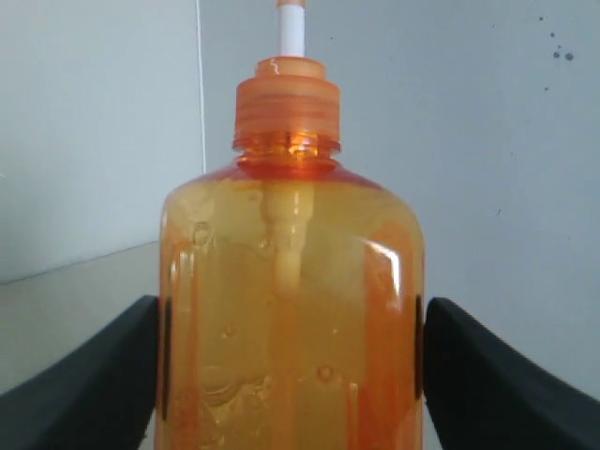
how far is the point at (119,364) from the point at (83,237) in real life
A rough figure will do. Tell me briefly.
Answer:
A string stretched from the point at (83,237) to the point at (119,364) would measure 69 centimetres.
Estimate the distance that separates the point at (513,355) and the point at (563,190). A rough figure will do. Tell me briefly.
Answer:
The point at (513,355) and the point at (563,190) are 36 centimetres apart.
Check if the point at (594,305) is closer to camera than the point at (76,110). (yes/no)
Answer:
yes
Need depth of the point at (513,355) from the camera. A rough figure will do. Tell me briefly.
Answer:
In this image, the depth of the point at (513,355) is roughly 8 centimetres.
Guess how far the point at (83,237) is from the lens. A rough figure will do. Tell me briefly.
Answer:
The point at (83,237) sits 70 centimetres from the camera.
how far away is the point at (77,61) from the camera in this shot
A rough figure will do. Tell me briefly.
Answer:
Relative to the camera, the point at (77,61) sits at a depth of 62 centimetres.
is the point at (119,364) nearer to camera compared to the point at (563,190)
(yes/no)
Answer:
yes
